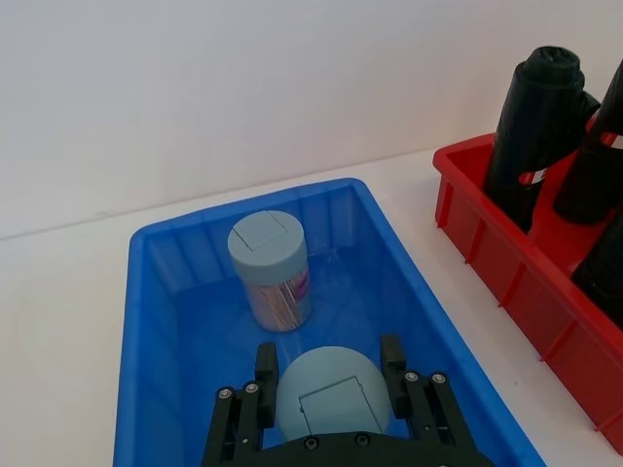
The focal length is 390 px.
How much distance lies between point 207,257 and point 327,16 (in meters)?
0.222

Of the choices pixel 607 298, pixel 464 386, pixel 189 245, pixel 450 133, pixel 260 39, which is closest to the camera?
pixel 464 386

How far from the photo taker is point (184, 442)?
22.5 centimetres

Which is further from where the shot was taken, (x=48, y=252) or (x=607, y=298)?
(x=48, y=252)

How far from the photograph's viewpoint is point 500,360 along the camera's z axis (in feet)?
0.860

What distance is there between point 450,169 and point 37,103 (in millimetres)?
330

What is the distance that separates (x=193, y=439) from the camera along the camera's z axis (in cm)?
22.6

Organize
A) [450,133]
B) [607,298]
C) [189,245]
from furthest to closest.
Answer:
[450,133], [189,245], [607,298]

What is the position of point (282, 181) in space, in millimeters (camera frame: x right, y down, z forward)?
(-33, -51, 421)

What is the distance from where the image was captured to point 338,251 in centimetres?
33.5

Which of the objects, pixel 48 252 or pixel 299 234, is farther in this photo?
pixel 48 252

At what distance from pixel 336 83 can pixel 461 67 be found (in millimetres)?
133

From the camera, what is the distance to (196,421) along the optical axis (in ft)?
0.766

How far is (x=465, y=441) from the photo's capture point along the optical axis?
0.438 feet

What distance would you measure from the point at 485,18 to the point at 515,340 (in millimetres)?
289

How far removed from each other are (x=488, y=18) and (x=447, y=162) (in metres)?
0.163

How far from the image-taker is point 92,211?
377 millimetres

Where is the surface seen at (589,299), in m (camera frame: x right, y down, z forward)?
(0.157, 0.040, 0.215)

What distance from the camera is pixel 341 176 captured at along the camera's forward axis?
423 millimetres

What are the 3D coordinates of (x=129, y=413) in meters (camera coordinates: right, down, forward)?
(-0.084, 0.085, 0.173)

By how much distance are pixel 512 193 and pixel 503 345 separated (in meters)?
0.108

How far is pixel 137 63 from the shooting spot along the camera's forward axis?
0.992 ft
